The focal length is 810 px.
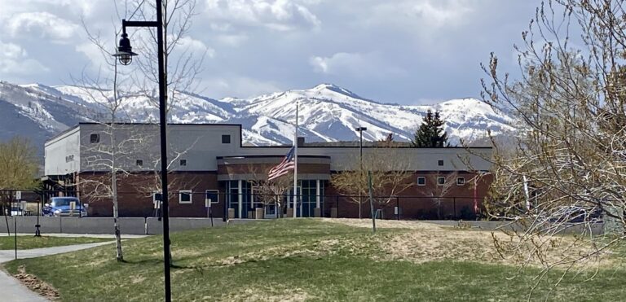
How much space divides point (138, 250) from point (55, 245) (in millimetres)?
11533

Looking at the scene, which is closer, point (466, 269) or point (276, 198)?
point (466, 269)

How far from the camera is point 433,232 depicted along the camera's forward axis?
20.7 metres

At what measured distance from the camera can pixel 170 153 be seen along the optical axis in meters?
46.5

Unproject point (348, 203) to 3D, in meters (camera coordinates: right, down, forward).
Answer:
(2.58, 3.79, 58.72)

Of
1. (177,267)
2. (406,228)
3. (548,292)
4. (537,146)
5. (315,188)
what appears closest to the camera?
(537,146)

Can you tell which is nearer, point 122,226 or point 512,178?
point 512,178

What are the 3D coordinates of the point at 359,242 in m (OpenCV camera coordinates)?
(1.11, 2.17, 19.19)

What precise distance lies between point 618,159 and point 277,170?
35400 millimetres

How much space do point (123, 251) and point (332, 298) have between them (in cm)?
1102

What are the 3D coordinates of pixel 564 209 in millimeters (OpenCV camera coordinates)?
(2649, 618, 8508)

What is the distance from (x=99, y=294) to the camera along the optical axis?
699 inches

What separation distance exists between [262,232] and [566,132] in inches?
720

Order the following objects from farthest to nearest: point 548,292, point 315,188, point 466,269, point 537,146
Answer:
point 315,188, point 466,269, point 548,292, point 537,146

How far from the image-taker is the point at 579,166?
328 inches

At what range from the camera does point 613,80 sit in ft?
27.3

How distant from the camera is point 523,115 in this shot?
28.8ft

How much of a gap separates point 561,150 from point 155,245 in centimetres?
1736

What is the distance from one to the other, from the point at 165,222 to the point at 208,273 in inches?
188

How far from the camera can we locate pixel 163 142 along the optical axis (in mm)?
13266

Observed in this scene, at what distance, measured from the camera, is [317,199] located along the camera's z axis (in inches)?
2249

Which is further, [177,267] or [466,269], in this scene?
[177,267]

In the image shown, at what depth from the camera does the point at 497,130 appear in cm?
1847
